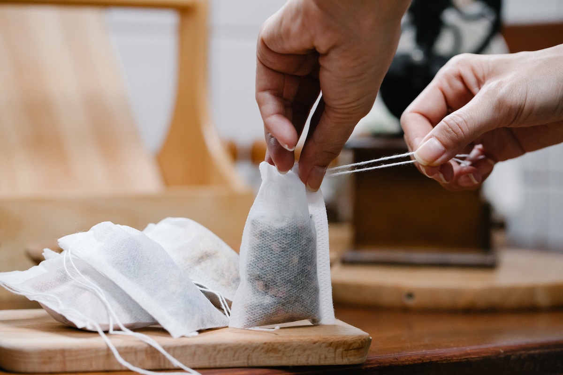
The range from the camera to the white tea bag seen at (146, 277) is 17.5 inches.
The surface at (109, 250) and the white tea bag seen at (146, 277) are 1.0 inches apart.
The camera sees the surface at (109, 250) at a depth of 17.6 inches.
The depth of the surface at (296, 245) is 18.1 inches.
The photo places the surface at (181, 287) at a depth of 17.6 inches.
